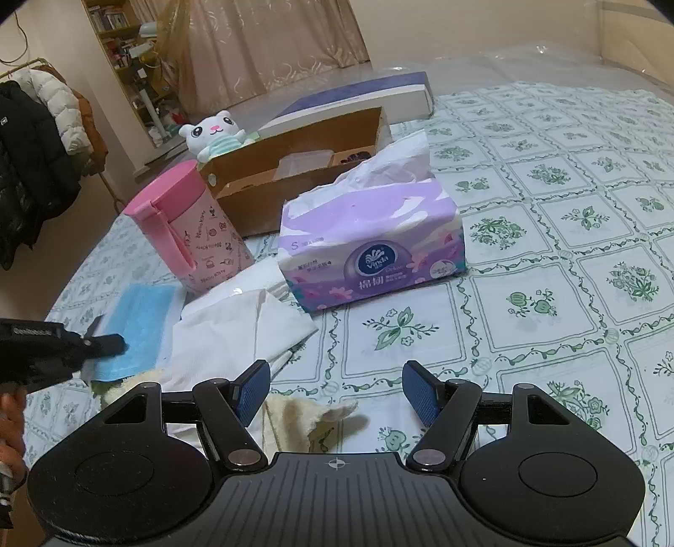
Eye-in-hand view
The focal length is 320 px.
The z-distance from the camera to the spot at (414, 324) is 21.8 cm.
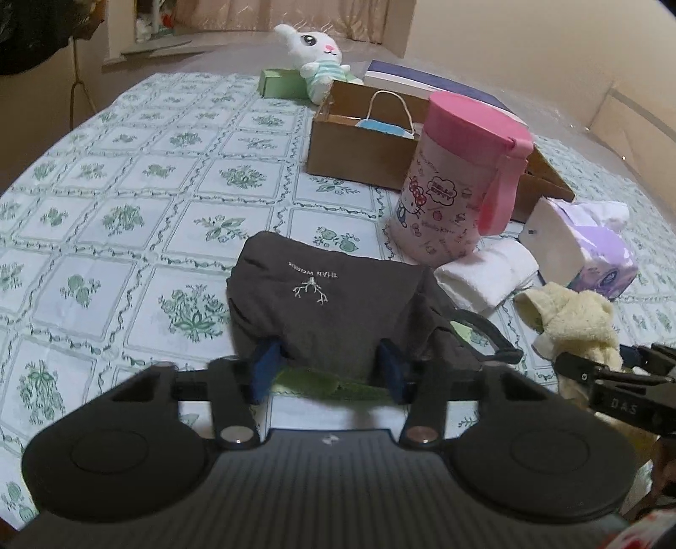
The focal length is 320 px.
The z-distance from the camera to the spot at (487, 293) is 21.8 cm.
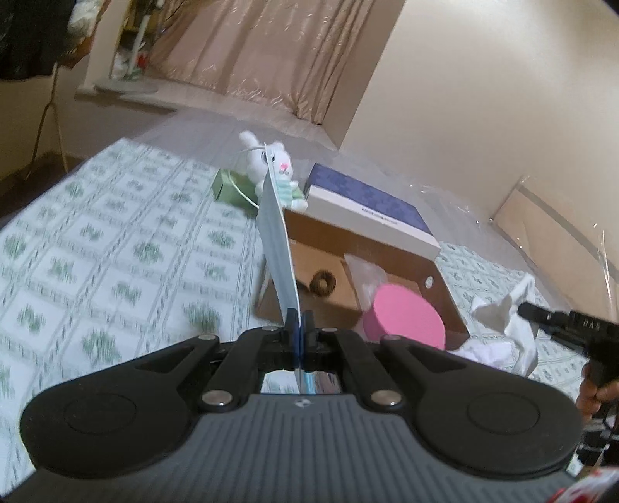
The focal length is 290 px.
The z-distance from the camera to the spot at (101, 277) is 30.2 cm.
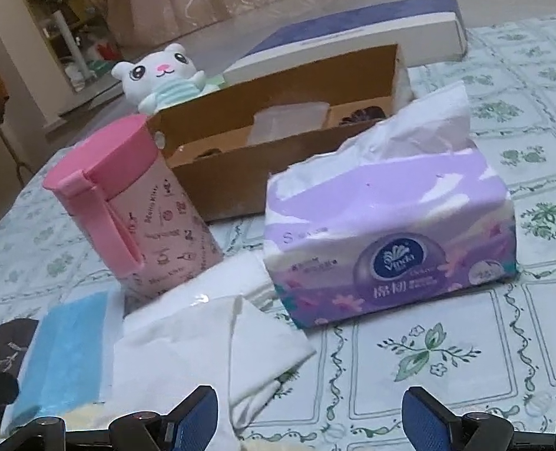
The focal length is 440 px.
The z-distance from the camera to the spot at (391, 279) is 22.9 cm.
